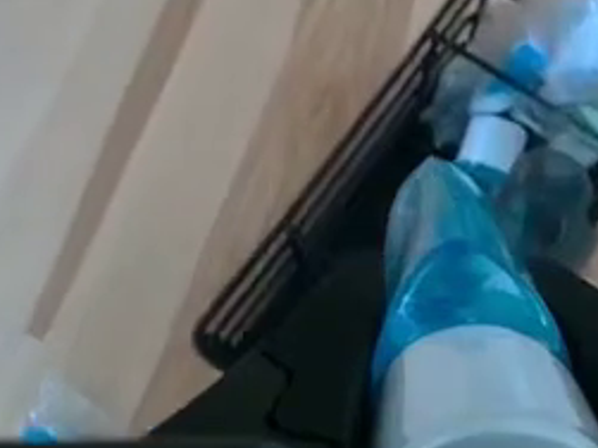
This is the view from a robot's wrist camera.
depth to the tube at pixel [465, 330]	3 inches
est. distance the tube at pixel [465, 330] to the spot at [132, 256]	10 inches
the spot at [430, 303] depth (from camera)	3 inches
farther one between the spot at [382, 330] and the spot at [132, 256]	the spot at [132, 256]
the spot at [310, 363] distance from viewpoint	3 inches
